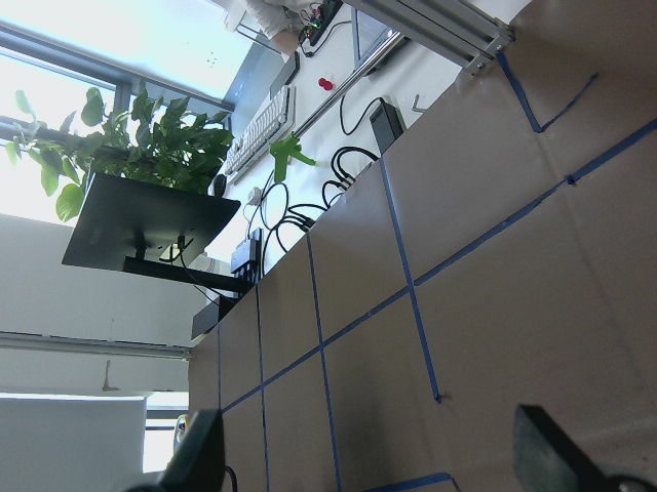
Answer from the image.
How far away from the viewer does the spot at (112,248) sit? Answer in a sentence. The spot at (112,248) lies at roughly 121.0cm from the camera.
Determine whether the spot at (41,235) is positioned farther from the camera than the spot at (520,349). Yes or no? Yes
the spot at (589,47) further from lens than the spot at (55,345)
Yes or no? No
